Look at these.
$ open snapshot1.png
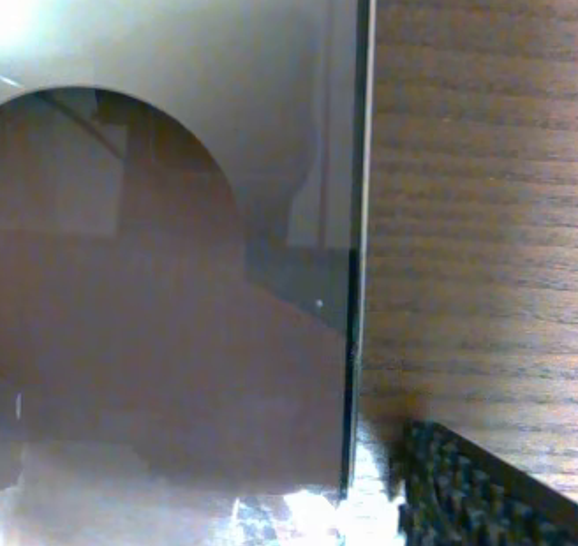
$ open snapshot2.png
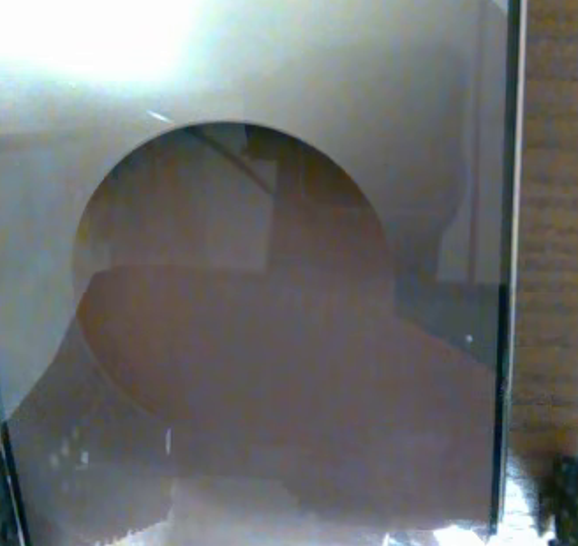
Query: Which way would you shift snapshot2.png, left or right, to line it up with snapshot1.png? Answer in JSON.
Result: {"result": "left"}
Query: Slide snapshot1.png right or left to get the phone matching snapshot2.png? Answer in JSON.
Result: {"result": "right"}
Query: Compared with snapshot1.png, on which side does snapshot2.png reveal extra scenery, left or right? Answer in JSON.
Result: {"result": "left"}
